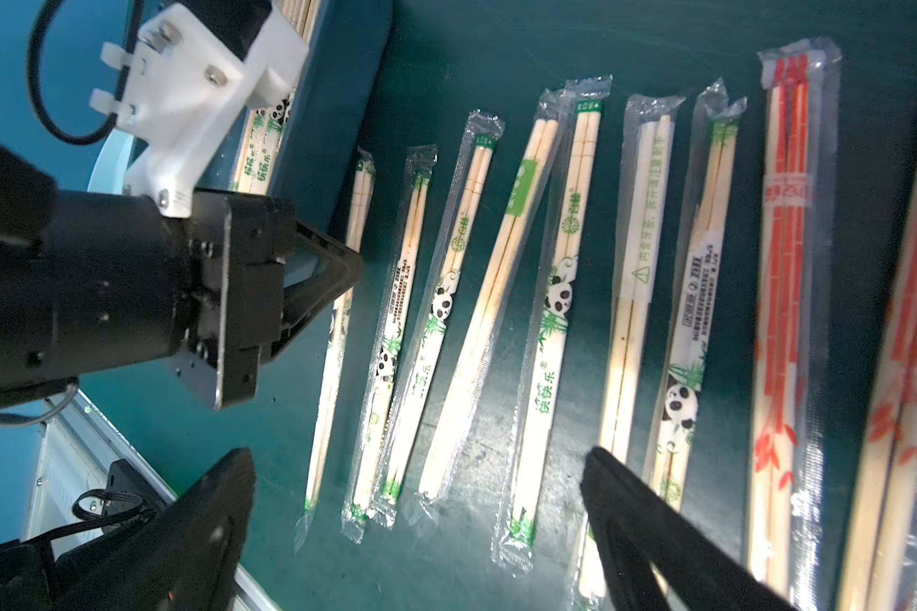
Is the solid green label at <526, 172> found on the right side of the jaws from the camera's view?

yes

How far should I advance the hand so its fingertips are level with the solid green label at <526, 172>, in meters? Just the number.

0.127

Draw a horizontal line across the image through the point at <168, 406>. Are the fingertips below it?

yes

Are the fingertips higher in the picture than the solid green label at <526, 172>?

no

